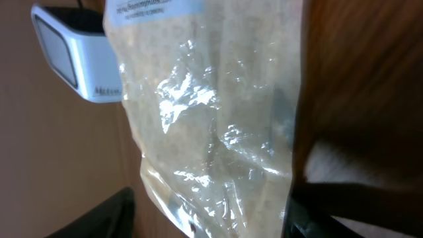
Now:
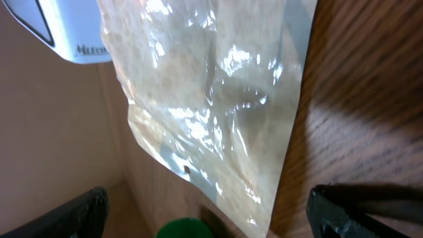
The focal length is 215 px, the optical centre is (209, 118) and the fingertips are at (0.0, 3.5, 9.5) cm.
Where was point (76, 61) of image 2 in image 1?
[93, 100]
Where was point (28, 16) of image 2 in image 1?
[61, 66]
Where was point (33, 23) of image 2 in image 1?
[64, 71]
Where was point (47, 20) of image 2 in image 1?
[75, 68]
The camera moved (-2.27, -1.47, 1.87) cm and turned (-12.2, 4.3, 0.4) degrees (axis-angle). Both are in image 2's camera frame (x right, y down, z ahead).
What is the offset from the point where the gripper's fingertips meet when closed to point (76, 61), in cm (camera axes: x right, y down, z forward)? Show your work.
In image 1: (93, 100)
Lens distortion: small, but the shift is too small to rely on once the turn is undone
Depth by eye ≈ 22.8 cm
Right of the camera ≈ -14.3 cm
Down from the camera ≈ -6.2 cm
From the fingertips = (right, down, depth) - fingertips = (-14.3, -6.2, 22.8) - (0.0, 3.5, 9.5) = (-14.3, -9.7, 13.3) cm
Would the fingertips close on that exact spot? no
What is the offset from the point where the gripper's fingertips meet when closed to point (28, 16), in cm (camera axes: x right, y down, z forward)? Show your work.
In image 1: (61, 66)
Lens distortion: small
With the camera's turn undone = (61, 66) rotated by (12.2, -4.3, -0.4) degrees = (21, 10)
Shift in x = 21 - 28 = -7 px, too small to triangulate
Depth by eye ≈ 21.6 cm
Right of the camera ≈ -18.4 cm
Down from the camera ≈ -10.3 cm
From the fingertips = (right, down, depth) - fingertips = (-18.4, -10.3, 21.6) - (0.0, 3.5, 9.5) = (-18.4, -13.8, 12.1) cm
Would the fingertips close on that exact spot? no
